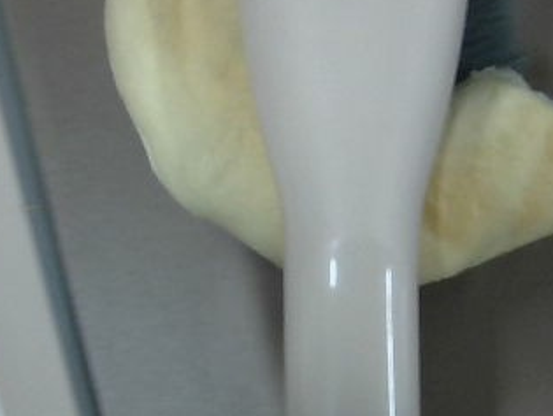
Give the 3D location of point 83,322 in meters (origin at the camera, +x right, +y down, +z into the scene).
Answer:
(-0.044, 0.026, 0.185)

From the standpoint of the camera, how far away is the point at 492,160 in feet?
0.466

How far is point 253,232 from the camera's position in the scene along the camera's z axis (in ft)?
0.473

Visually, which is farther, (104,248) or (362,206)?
(104,248)

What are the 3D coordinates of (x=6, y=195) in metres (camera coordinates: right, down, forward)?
(-0.059, -0.003, 0.179)

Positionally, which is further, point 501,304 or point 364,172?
point 501,304

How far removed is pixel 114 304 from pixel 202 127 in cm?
6.1

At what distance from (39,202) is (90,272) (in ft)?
0.063

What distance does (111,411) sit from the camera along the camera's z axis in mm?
187

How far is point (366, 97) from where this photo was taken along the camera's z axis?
130 mm

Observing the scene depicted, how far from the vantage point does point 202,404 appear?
18.5 centimetres

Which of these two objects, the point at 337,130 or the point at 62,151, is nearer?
the point at 337,130

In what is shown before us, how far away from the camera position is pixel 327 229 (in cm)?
13.2

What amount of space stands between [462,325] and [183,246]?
0.211 feet

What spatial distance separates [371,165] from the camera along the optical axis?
5.15 inches

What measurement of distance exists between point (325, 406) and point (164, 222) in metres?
0.066

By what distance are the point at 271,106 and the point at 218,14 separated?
0.064 feet

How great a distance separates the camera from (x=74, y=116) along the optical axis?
0.181 meters

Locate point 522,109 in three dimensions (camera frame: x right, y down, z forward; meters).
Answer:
(0.043, -0.017, 0.142)

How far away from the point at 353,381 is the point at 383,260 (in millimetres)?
21

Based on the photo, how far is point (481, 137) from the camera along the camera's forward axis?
14.2 cm
